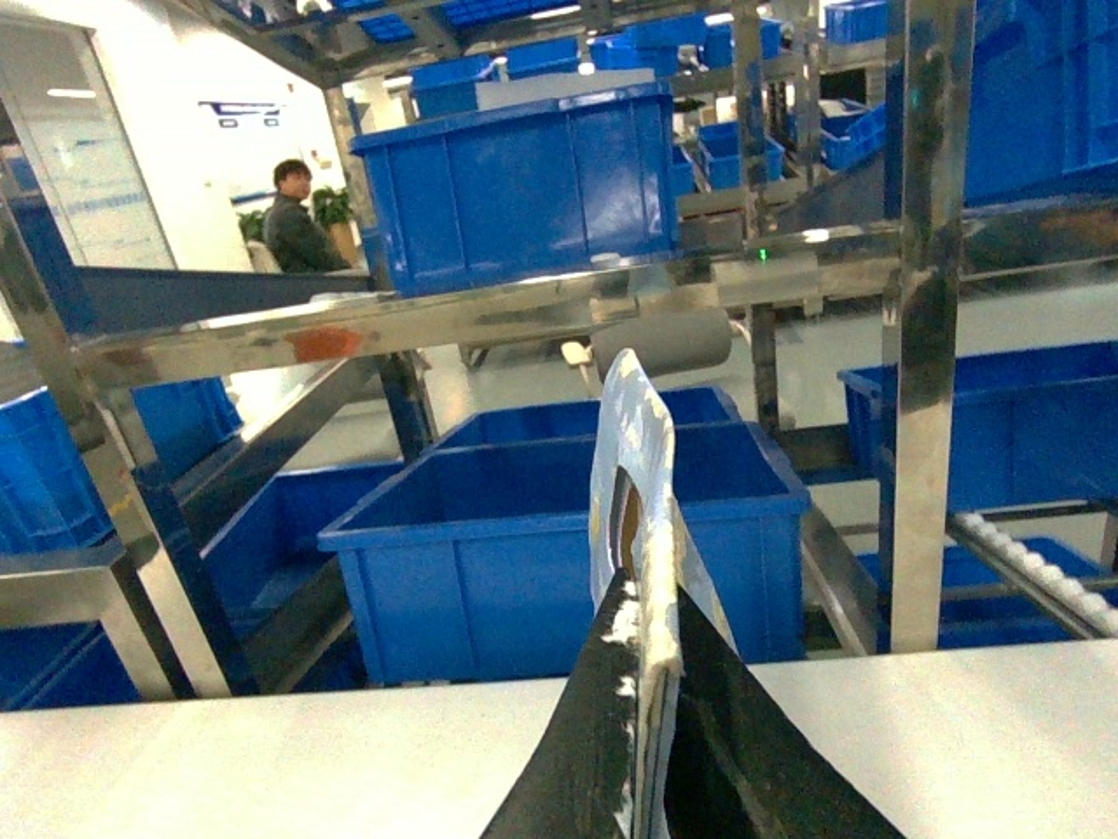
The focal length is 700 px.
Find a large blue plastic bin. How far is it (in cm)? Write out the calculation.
Position in the image: (495, 196)
Edge pixels: (380, 218), (670, 164)
Span in the image = sqrt((670 - 380)^2 + (218 - 164)^2) = 295 px
Real span ≈ 32.5 cm
Depth = focal length * real span / span in the image = 700 * 32.5 / 295 = 77.1 cm
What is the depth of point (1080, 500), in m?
1.017
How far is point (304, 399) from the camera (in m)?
0.994
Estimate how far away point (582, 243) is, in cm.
76.1
